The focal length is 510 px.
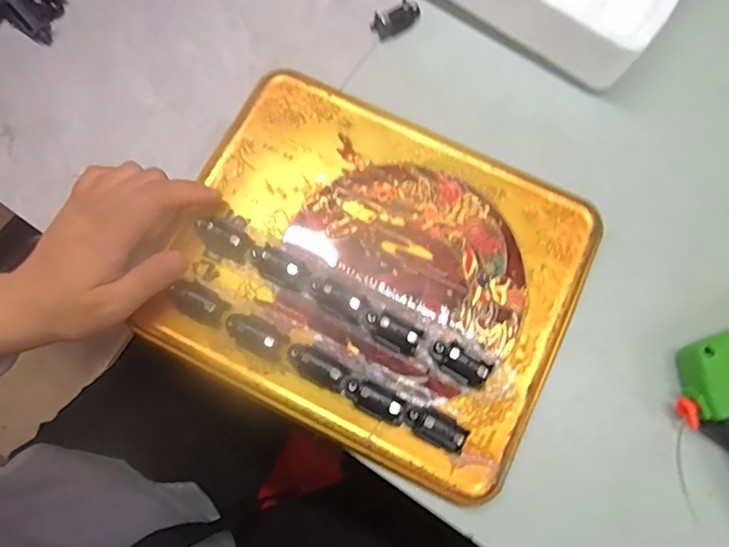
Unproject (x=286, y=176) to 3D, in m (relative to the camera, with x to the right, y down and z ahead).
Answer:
(-0.049, -0.061, 0.318)

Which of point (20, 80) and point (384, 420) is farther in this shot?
point (20, 80)

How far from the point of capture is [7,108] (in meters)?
0.341

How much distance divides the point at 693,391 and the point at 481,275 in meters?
0.131

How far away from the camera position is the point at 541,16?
317 millimetres

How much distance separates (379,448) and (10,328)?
0.690 ft

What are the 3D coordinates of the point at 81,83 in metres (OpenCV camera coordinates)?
(-0.193, -0.130, 0.348)

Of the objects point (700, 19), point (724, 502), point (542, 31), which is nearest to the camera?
point (724, 502)

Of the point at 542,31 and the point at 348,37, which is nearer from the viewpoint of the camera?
the point at 542,31

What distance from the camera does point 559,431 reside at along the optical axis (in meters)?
0.290

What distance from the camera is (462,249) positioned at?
305mm

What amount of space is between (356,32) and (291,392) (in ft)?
0.823

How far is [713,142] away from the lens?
34.2 centimetres

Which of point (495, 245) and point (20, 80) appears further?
point (20, 80)

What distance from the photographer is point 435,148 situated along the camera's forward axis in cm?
32.5

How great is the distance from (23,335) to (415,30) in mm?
313

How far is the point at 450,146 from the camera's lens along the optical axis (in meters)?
0.327

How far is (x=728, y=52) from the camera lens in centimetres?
35.5

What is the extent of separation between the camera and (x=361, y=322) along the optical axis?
0.293 meters

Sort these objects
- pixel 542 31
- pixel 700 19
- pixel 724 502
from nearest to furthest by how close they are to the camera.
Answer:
pixel 724 502
pixel 542 31
pixel 700 19

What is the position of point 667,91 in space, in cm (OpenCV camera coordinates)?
(20.7, -12.4, 34.7)

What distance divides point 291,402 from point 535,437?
14.1cm

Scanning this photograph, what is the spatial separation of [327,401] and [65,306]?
5.82 inches
